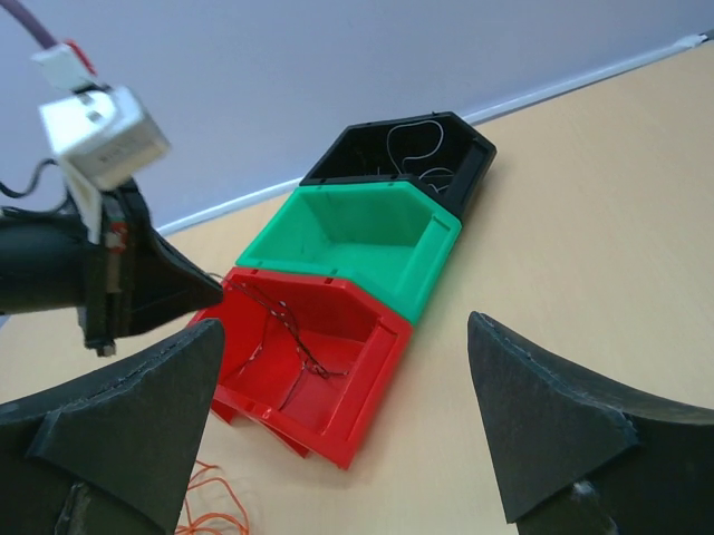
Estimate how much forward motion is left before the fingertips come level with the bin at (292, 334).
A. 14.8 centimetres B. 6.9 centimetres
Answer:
A
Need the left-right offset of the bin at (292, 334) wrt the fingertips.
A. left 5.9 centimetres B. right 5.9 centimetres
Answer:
A
